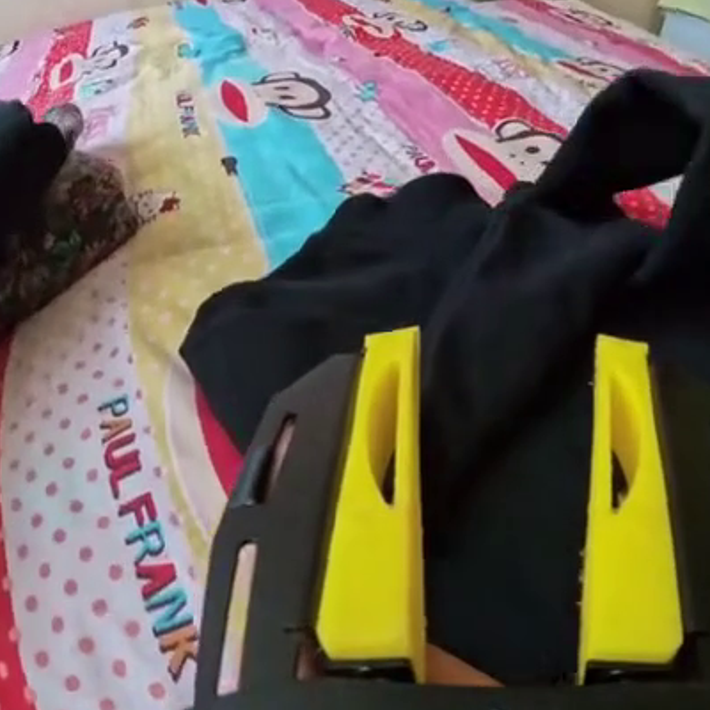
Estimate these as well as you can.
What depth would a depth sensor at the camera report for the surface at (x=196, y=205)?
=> 51 cm.
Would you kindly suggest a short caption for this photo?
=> Gripper reaching over black fabric on a bed
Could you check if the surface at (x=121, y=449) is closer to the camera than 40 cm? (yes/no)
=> Yes.
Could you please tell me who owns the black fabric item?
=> I'm sorry, but the photo can't tell me who owns it.
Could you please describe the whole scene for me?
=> A gripper with two yellow fingers is held over a black piece of fabric lying on a bed. The bedding has colorful stripes, polka dots and cartoon monkey faces. Another dark, patterned bundle of fabric sits at the left edge.
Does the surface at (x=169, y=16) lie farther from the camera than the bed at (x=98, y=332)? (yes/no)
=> Yes.
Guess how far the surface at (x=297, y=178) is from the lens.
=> 55 cm.
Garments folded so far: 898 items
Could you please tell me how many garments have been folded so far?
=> 898 items
